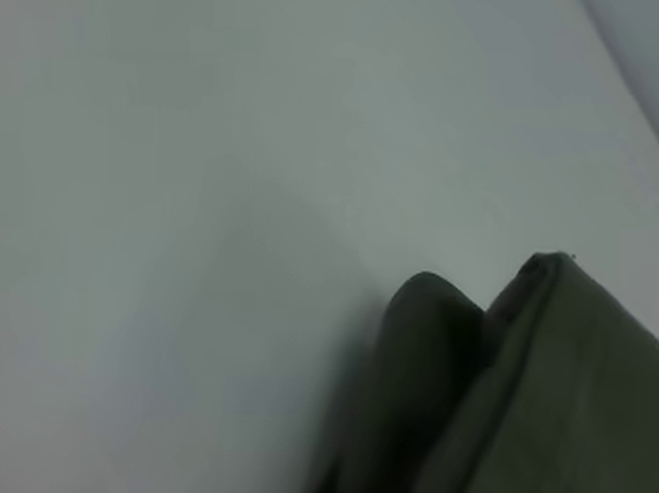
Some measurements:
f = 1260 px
the surface at [197, 400] camera distance (millimeters) = 278
the surface at [396, 19] camera distance (millimeters) = 583
the surface at [243, 398] camera distance (millimeters) = 295
the surface at [241, 201] camera distance (millimeters) = 351
the surface at [434, 255] camera distance (millimeters) = 450
the surface at [477, 185] camera distance (millimeters) = 540
distance from camera to the surface at [150, 452] (millimeters) = 255
